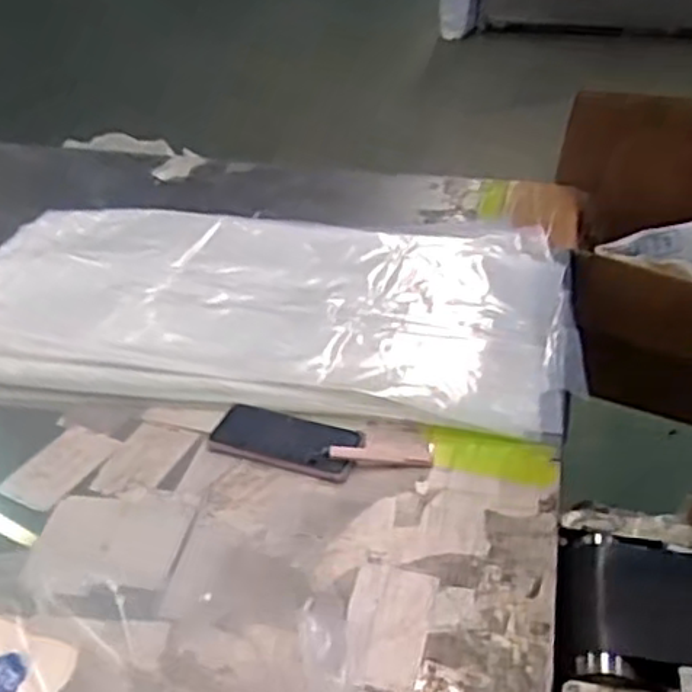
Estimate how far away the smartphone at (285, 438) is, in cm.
98.6
